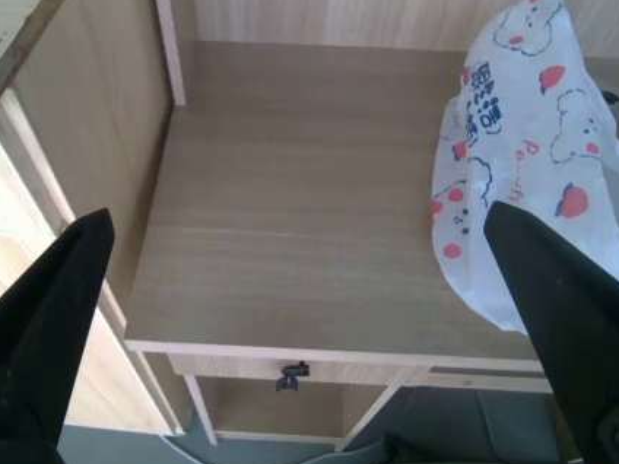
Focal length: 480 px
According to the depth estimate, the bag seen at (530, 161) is 45 centimeters from the camera.
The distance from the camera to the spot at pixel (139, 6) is 46 centimeters.
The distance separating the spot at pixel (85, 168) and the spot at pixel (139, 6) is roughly 19 centimeters.
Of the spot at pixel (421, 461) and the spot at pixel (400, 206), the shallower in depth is the spot at pixel (400, 206).
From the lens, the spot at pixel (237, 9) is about 64 centimeters away.
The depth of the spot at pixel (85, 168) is 37 centimeters.
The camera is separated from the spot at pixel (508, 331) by 47 centimeters.
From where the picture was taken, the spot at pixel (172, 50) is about 53 centimeters away.
